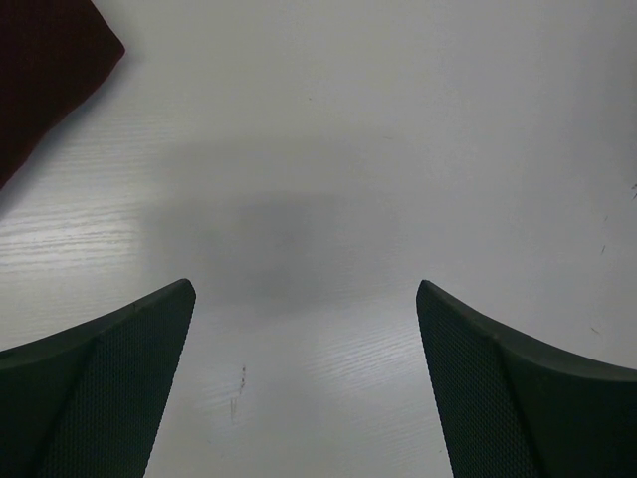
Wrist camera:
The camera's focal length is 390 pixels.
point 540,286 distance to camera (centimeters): 41.8
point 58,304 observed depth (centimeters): 26.8
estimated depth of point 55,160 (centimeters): 25.9
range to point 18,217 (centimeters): 25.5
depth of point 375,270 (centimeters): 34.7
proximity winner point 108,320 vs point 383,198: point 108,320
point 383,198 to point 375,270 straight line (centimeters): 6.3
